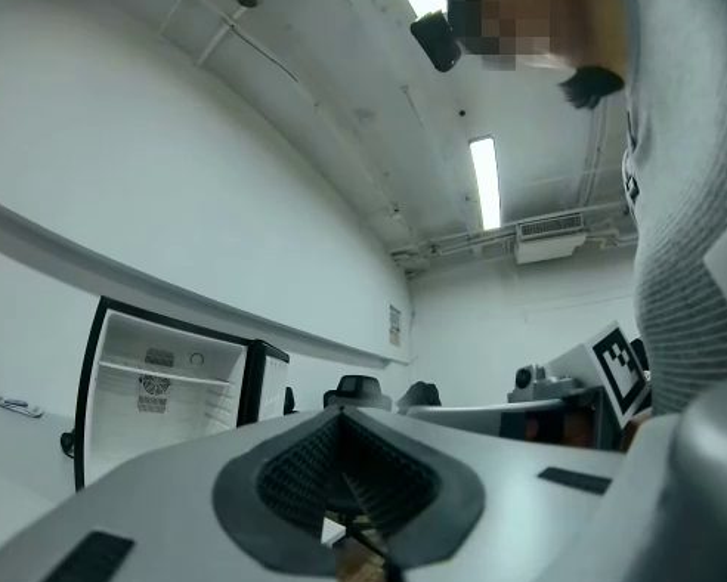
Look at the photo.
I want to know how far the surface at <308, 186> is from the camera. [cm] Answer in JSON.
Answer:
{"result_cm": 186.3}
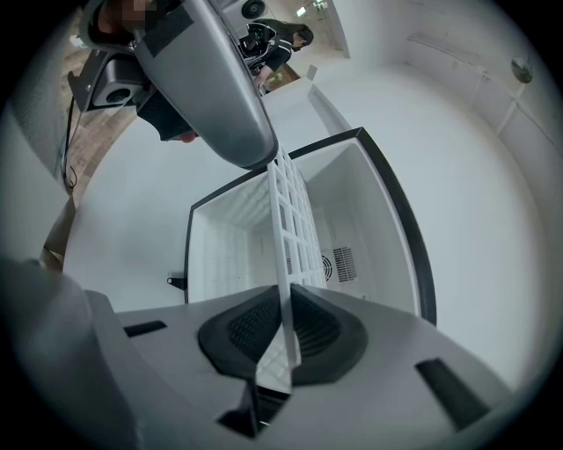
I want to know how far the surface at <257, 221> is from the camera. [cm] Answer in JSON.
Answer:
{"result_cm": 42.2}
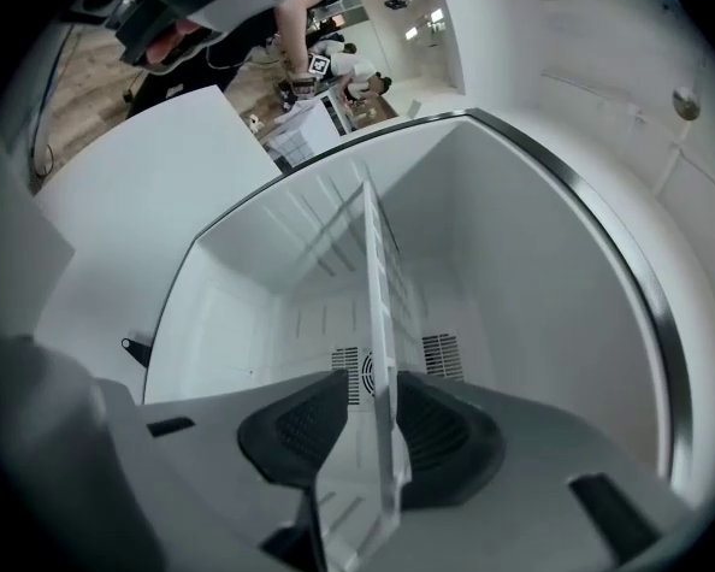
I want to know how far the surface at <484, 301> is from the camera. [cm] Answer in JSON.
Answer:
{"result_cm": 19.4}
